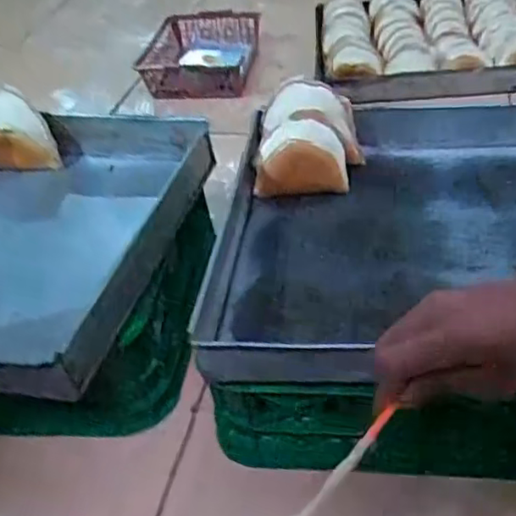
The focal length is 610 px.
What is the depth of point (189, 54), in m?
1.327
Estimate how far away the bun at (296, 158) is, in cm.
75.3
